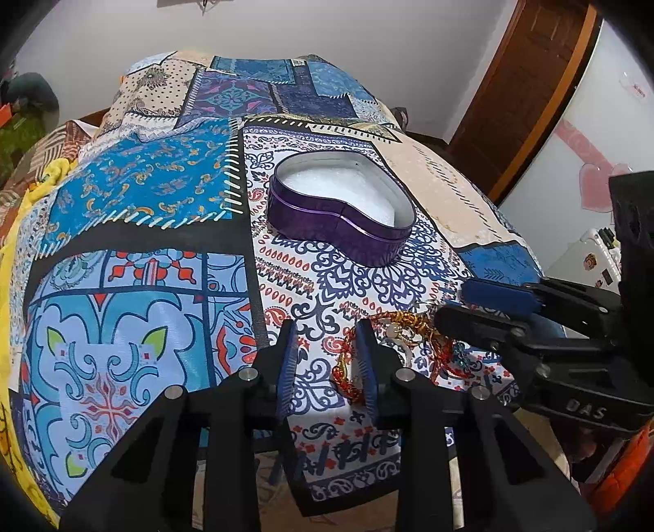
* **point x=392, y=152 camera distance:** 12.4 inches
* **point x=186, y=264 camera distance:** 5.3 inches
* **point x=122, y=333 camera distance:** 3.8 inches
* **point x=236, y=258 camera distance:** 6.0 inches
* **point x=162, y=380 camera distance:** 3.7 inches
